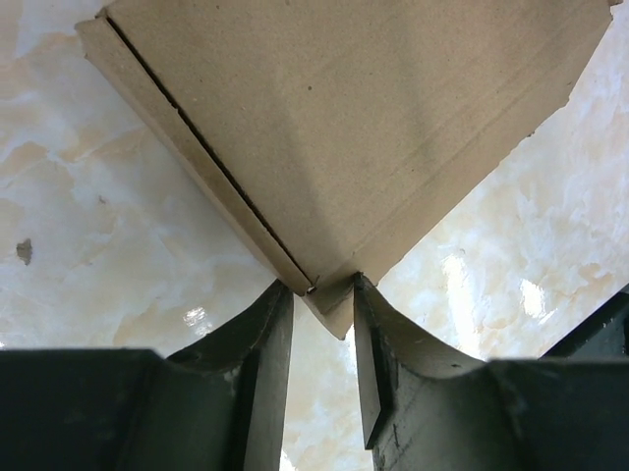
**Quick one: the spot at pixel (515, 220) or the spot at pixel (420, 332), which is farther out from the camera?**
Of the spot at pixel (420, 332) and the spot at pixel (515, 220), the more distant from the viewpoint is the spot at pixel (515, 220).

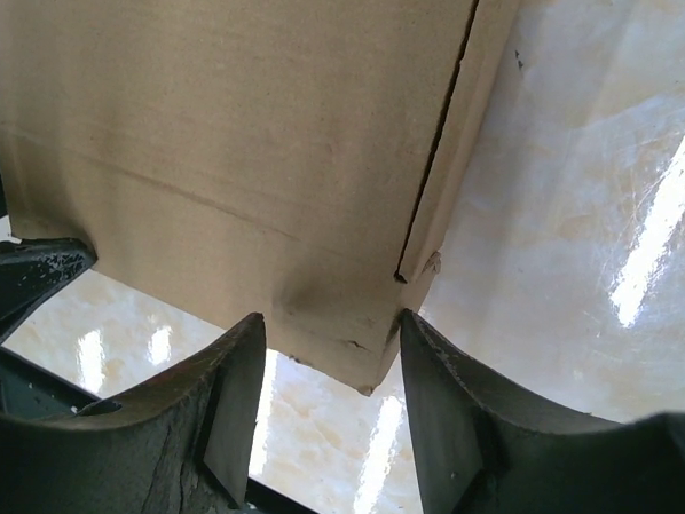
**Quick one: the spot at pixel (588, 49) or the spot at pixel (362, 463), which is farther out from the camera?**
Of the spot at pixel (362, 463) and the spot at pixel (588, 49), the more distant from the viewpoint is the spot at pixel (362, 463).

